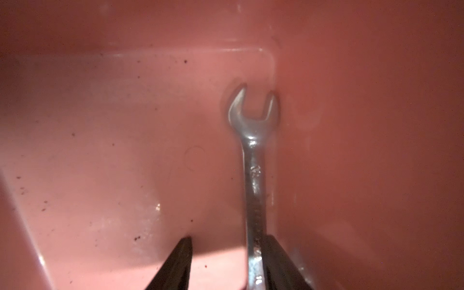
Q1. Does aligning the hand with the wrench seen at (253,176) involve moving right?
(a) Yes
(b) No
A1. a

Q2. How far back from the lens is the wrench seen at (253,176)?
(a) 3.7 in
(b) 6.0 in
A2. a

Q3. Teleop check: in the wrist view, should I jog up or down to line up with the wrench seen at (253,176), and how far?
(a) down 1.3 in
(b) up 1.3 in
A3. b

